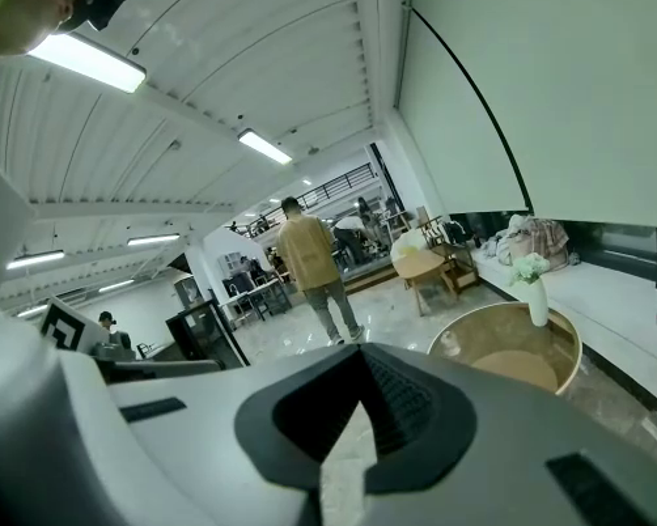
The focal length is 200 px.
<question>Find a small container. Give the pixel, then the depth in centimetres.</question>
<answer>column 452, row 343, 68cm</answer>
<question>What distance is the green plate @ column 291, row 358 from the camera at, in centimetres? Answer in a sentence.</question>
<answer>I don't see a green plate.</answer>
